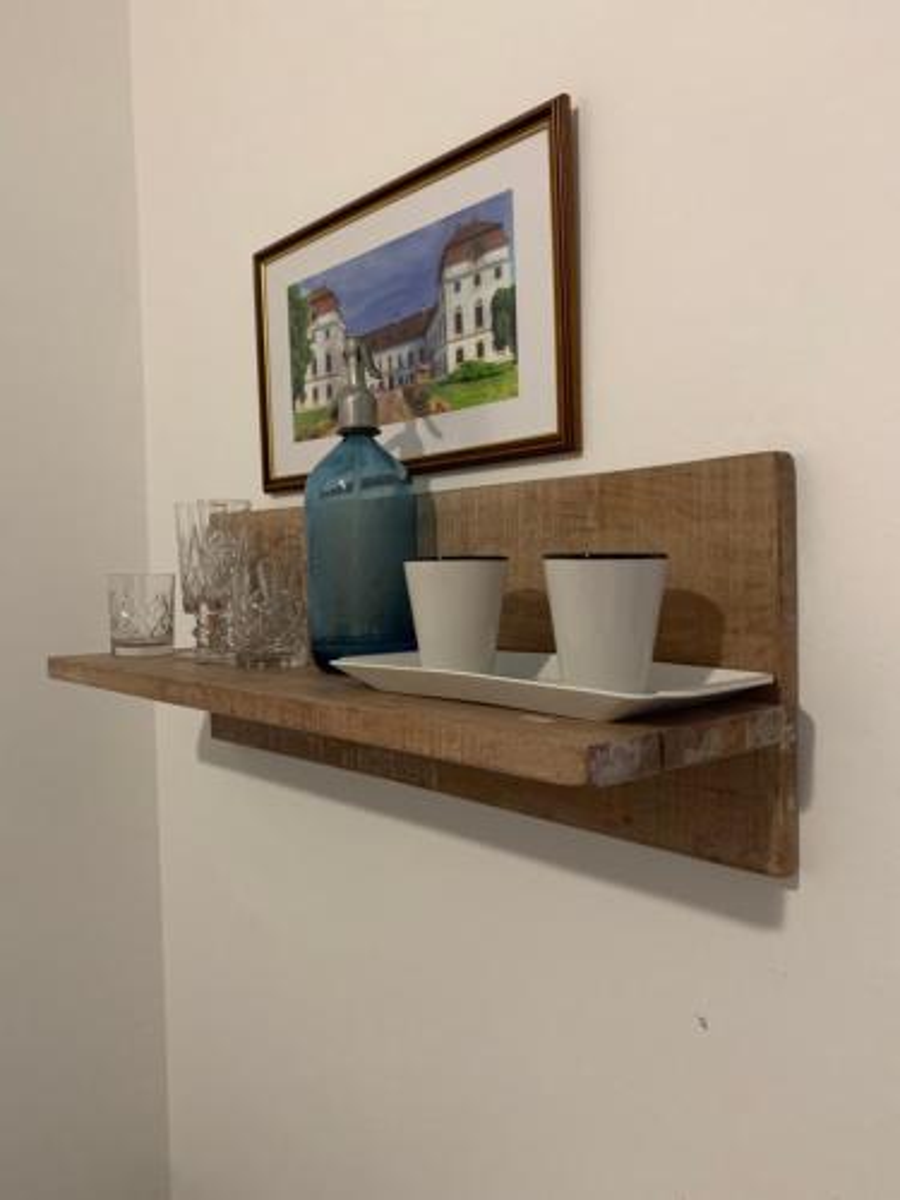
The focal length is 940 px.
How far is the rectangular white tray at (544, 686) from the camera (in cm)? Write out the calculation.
Opposite edges: (341, 659), (763, 689)
Physical size ~ 24.7 cm
Size in pixels = sqrt((763 - 341)**2 + (689 - 659)**2) = 423 px
Distance = focal length * physical size / size in pixels = 940 * 24.7 / 423 = 54.9 cm
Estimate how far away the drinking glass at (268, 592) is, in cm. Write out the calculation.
Opposite edges: (259, 516), (258, 668)
Physical size ~ 13.3 cm
Size in pixels = sqrt((259 - 258)**2 + (668 - 516)**2) = 152 px
Distance = focal length * physical size / size in pixels = 940 * 13.3 / 152 = 82.2 cm
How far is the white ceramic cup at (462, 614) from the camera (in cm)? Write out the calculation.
Opposite edges: (456, 556), (456, 672)
Physical size ~ 7.2 cm
Size in pixels = 672 - 556 = 116 px
Distance = focal length * physical size / size in pixels = 940 * 7.2 / 116 = 58.3 cm
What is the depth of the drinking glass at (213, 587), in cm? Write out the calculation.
Opposite edges: (212, 499), (212, 654)
Physical size ~ 14.4 cm
Size in pixels = 654 - 499 = 155 px
Distance = focal length * physical size / size in pixels = 940 * 14.4 / 155 = 87.3 cm
